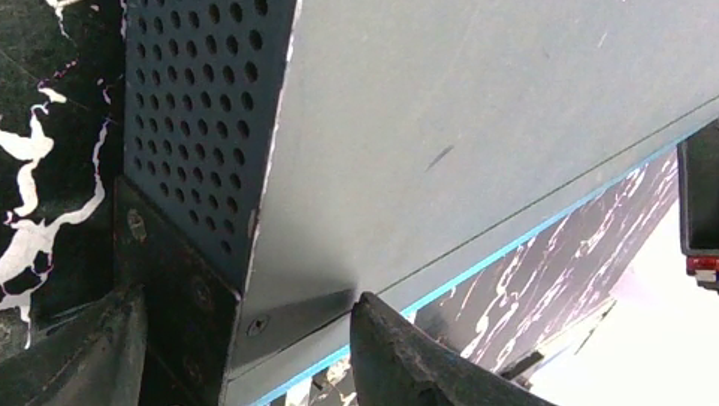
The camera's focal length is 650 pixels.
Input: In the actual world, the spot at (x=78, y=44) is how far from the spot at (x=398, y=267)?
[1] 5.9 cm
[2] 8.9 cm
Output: 2
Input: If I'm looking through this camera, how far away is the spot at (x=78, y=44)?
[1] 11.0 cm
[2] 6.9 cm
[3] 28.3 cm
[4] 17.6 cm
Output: 1
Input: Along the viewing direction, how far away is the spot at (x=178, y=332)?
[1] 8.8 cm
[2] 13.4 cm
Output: 2
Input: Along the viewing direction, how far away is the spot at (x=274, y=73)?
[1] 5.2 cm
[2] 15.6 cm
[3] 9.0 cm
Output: 3
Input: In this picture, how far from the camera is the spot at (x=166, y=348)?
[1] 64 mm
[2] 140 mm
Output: 2
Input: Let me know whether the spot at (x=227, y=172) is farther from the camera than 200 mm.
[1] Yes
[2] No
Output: 2
